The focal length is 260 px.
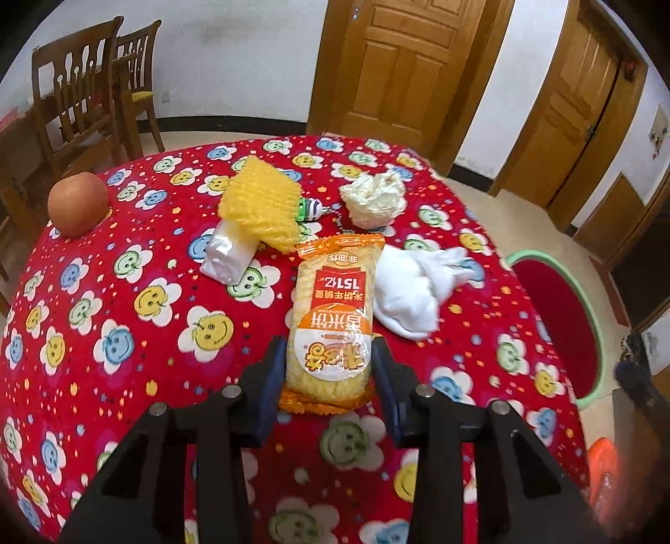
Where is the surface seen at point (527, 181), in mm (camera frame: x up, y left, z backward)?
(802, -1641, -1589)

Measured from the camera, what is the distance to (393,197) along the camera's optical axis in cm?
18.5

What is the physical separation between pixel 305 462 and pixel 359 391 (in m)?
0.053

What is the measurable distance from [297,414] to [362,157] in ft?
0.987

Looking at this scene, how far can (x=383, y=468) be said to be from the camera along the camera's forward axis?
0.363 feet

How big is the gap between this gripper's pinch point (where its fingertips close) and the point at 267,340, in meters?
0.042

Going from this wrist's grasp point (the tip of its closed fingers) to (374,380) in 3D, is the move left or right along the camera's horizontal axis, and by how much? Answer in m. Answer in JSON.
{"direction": "right", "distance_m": 0.018}

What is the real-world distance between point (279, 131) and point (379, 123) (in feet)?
2.213

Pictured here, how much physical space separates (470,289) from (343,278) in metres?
0.135

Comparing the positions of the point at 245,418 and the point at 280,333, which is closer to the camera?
the point at 245,418

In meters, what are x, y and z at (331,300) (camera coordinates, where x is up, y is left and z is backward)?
(-0.011, 0.000, -0.120)

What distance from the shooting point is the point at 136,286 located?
6.00 inches

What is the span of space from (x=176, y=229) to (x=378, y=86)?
1.696 metres

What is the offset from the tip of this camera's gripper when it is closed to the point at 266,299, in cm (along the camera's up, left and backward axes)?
(2.0, 4.2, -3.5)

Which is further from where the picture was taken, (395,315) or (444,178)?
(444,178)

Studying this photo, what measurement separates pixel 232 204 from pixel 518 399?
246 mm

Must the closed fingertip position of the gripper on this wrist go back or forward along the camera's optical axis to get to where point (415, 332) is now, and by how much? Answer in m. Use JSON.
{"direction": "forward", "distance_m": 0.024}

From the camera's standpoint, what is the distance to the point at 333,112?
4.955ft

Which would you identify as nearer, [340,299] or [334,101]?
[340,299]

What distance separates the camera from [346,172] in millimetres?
279

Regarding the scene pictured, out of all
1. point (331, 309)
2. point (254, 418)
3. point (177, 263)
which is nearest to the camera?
point (254, 418)

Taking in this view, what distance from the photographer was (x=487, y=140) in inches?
49.44

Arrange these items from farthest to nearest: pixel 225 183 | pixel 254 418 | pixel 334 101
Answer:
pixel 334 101
pixel 225 183
pixel 254 418

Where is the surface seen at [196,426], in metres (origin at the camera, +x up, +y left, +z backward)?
(-0.047, 0.043, -0.063)

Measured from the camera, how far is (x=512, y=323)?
183 mm

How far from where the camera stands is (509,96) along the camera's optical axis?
3.174ft

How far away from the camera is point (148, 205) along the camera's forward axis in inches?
7.97
